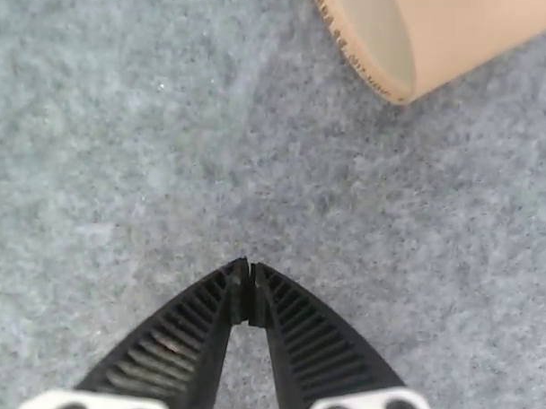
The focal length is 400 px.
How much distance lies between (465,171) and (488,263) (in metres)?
0.04

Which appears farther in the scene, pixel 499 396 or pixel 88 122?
pixel 499 396

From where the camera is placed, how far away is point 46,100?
4.70 inches

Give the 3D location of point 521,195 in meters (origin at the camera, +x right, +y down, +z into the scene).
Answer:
(0.089, -0.003, 0.144)

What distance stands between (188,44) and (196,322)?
0.08 meters

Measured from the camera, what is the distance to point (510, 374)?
0.500ft

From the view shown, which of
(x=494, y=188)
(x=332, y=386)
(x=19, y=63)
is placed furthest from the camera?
(x=494, y=188)

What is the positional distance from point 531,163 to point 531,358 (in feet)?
0.24

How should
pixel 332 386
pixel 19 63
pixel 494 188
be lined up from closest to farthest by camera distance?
pixel 332 386
pixel 19 63
pixel 494 188

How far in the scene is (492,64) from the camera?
0.448ft

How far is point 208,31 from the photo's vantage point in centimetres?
12.4

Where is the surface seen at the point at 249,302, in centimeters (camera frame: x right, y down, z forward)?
(-0.7, 3.0, 12.3)

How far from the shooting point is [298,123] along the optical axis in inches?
5.11

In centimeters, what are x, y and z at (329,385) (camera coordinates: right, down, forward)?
(1.2, 3.7, 8.3)

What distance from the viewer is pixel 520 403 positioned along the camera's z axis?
154 millimetres

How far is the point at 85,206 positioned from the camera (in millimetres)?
124

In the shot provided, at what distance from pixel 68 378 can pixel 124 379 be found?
0.06 metres

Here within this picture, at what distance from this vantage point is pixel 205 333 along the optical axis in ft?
0.32

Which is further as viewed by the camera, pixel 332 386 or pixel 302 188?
pixel 302 188

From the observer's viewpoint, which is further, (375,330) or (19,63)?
(375,330)

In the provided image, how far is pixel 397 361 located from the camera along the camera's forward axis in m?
0.14

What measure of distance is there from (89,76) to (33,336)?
8.1cm

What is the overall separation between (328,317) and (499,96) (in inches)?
3.87
